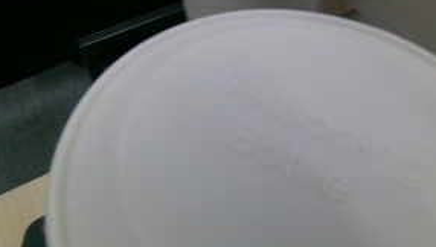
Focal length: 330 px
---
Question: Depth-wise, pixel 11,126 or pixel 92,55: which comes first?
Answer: Pixel 92,55

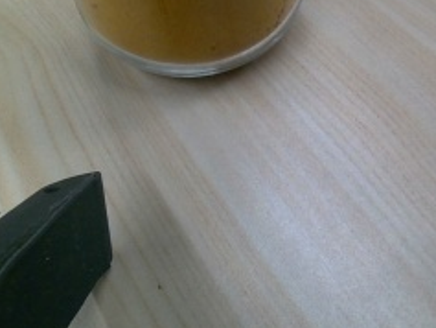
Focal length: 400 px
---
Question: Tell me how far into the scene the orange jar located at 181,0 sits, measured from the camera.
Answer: 0.13 m

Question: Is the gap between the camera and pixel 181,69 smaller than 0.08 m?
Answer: No

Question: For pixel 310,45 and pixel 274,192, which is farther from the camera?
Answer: Pixel 310,45

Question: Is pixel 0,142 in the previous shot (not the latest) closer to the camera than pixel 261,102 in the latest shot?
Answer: No

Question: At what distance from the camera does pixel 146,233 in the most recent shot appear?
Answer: 0.13 m

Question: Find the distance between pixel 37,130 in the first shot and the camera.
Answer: 1.34 m

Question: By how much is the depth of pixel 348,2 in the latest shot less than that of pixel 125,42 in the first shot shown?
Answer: 0.12 m

